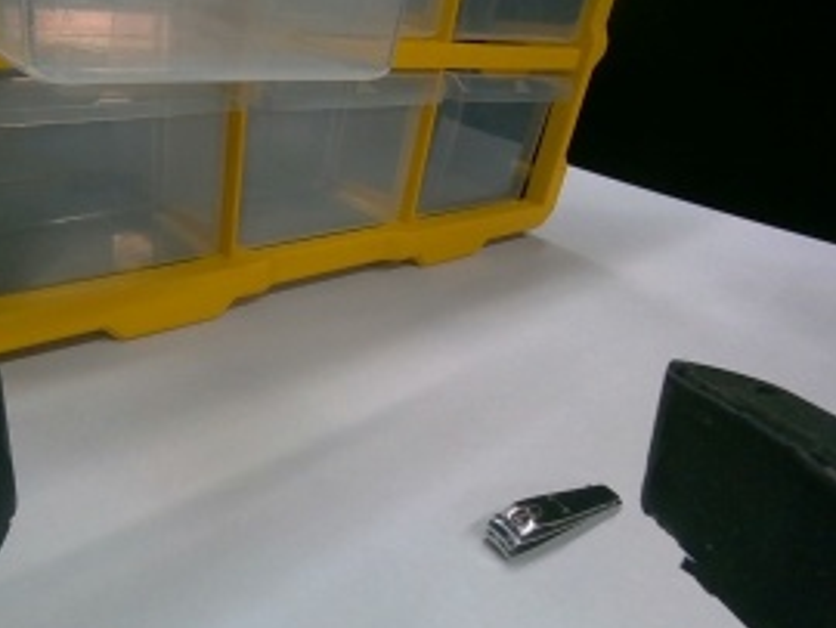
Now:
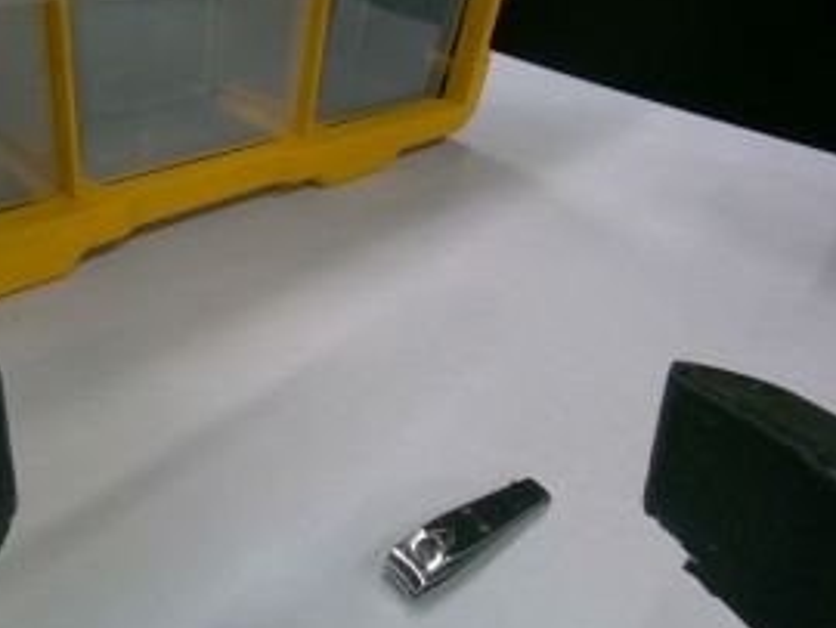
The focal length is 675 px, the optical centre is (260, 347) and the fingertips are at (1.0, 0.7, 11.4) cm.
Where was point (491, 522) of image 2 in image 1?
[572, 507]
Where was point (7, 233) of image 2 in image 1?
[180, 279]
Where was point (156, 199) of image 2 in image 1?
[289, 264]
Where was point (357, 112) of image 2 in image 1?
[451, 207]
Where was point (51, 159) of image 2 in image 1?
[215, 227]
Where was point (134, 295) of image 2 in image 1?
[272, 336]
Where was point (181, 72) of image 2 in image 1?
[304, 170]
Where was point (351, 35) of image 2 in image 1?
[444, 148]
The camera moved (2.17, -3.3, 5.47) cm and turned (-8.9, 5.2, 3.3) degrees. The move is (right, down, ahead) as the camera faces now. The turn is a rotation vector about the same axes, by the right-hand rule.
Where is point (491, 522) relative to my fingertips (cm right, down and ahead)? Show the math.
In image 1: (572, 507)
Lens distortion: small
Corrected for the turn = (572, 507) rotated by (8.9, -5.2, -3.3) degrees = (500, 380)
Disparity in y = 380 - 522 = -142 px
Pixels from centre = 380 - 347 = 33 px
Depth = (focal length * move down - pixels from centre * move ahead) / disparity = (675 * (-3.3) - 33 * 5.47) / (-142) = (-2227.5 - 180.51) / (-142) = -2408.01 / (-142) = 17.0 cm
Right of the camera = (x - centre x) * depth / focal length = (491 - 260) * 17.0 / 675 = 5.8 cm
Down from the camera = (y - centre y) * depth / focal length = (522 - 347) * 17.0 / 675 = 4.4 cm
From the fingertips = (right, down, depth) - fingertips = (5.8, 4.4, 17.0) - (1.0, 0.7, 11.4) = (4.8, 3.7, 5.6) cm
Is that point where the fingertips would close? no
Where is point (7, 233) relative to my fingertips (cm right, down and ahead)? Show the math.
In image 1: (180, 279)
Lens distortion: small
Corrected for the turn = (180, 279) rotated by (8.9, -5.2, -3.3) degrees = (107, 175)
Disparity in x = 107 - 7 = 100 px
Pixels from centre = 107 - 260 = -153 px
Depth = (focal length * move right - pixels from centre * move ahead) / disparity = (675 * 2.17 - (-153) * 5.47) / 100 = (1464.75 - (-836.91)) / 100 = 2301.66 / 100 = 23.0 cm
Right of the camera = (x - centre x) * depth / focal length = (7 - 260) * 23.0 / 675 = -8.6 cm
Down from the camera = (y - centre y) * depth / focal length = (233 - 347) * 23.0 / 675 = -3.9 cm
From the fingertips = (right, down, depth) - fingertips = (-8.6, -3.9, 23.0) - (1.0, 0.7, 11.4) = (-9.6, -4.6, 11.6) cm
Is that point where the fingertips would close? no
